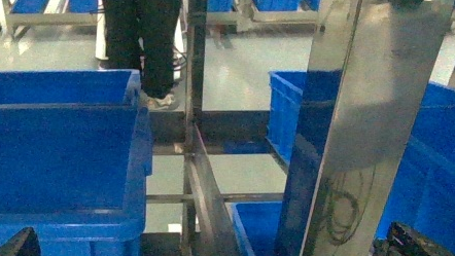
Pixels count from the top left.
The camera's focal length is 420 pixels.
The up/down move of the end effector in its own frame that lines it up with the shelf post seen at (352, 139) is 2.4 cm down.
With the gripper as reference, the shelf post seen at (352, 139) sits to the right.
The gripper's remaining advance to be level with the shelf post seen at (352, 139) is 8.5 cm.
